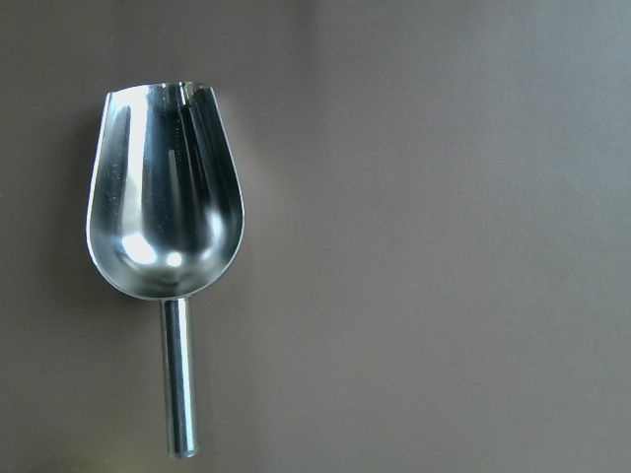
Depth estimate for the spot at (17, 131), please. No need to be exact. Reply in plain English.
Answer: Somewhere near 31 cm.
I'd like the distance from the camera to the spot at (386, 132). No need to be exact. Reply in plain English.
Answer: It's 32 cm away.
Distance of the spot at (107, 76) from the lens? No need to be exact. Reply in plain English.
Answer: Depth: 31 cm.
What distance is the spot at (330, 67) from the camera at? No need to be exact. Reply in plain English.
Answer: Roughly 31 cm from the viewpoint.
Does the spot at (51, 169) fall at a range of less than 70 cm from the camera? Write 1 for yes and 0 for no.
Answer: 1
